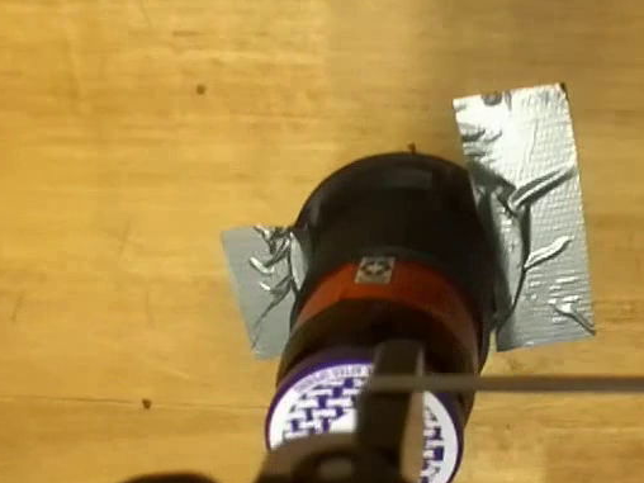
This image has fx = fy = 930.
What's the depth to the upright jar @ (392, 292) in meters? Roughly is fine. about 0.33 metres
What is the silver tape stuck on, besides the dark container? The wooden surface
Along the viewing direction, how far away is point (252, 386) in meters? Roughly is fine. about 0.47 metres
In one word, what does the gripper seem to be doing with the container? Grasping
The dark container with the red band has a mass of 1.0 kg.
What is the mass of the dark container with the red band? 1.0 kg
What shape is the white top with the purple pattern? Round, like a disc
